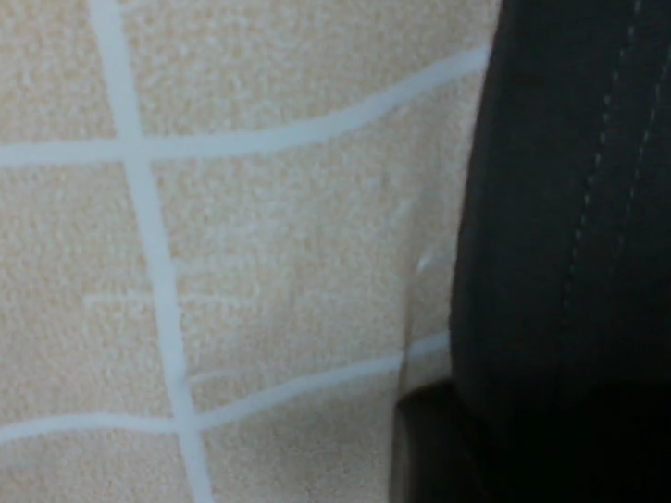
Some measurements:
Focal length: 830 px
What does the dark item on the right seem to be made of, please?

It seems to be made of woven cloth.

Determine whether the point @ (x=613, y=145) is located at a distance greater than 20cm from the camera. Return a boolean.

false

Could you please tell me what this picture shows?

It is a blurry close-up of a beige surface with a pale grid pattern, next to some dark stitched fabric.

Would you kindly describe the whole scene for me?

A speckled beige surface with wavy whitish lines crossing it fills most of the view, and it looks a little creased and shiny in places. Along the right side is a dark piece of material with two rows of stitching, and the bottom right corner is nearly black.

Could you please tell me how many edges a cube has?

Twelve edges.

